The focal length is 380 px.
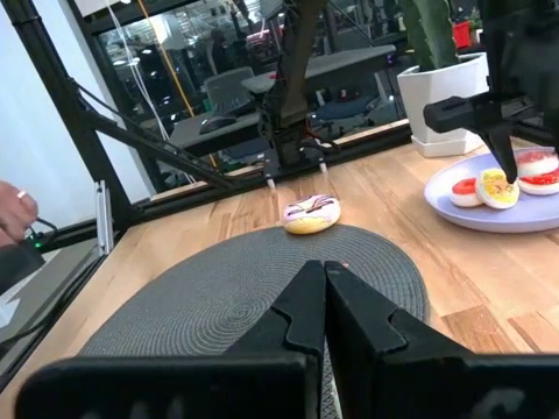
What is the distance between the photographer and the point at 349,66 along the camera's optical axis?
1169mm

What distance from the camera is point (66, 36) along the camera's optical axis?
313.2 centimetres

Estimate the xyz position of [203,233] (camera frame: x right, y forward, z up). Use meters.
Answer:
(-0.126, 0.634, -0.040)

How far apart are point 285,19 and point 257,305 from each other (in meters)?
0.41

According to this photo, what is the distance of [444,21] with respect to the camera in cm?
58.1

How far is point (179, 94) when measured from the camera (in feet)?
11.54

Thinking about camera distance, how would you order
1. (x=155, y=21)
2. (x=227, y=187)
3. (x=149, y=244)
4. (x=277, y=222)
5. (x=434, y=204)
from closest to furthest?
(x=434, y=204) < (x=277, y=222) < (x=149, y=244) < (x=227, y=187) < (x=155, y=21)

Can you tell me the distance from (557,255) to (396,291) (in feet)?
0.48

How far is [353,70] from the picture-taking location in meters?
1.17

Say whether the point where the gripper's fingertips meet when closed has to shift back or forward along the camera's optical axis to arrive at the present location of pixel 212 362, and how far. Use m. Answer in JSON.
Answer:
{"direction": "back", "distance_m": 0.074}

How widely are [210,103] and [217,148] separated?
2587 mm

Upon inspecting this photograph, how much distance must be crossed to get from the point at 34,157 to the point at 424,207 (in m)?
3.08

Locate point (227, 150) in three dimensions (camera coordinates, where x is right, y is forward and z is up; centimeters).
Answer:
(-15.8, 116.9, 18.0)

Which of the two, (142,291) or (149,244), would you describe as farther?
(149,244)

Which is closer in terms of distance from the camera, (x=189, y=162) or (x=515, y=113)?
(x=515, y=113)

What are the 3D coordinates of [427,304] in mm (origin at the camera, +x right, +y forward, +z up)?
(130, 327, -83)

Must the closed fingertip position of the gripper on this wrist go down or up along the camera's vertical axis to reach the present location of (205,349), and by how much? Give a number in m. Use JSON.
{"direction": "down", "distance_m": 0.115}

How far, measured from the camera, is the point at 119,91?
345.2cm

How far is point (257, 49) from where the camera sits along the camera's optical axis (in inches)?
136.00

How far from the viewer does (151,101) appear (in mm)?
3506

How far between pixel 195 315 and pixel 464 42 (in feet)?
7.78

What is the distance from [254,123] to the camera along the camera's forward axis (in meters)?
1.12

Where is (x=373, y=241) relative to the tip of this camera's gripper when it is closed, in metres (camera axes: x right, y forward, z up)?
(0.097, 0.336, -0.019)

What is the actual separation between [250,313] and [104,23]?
363.6cm

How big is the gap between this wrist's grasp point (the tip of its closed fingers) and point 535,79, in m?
0.28

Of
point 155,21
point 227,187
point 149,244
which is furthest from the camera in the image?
point 155,21

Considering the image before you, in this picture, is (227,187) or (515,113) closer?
(515,113)
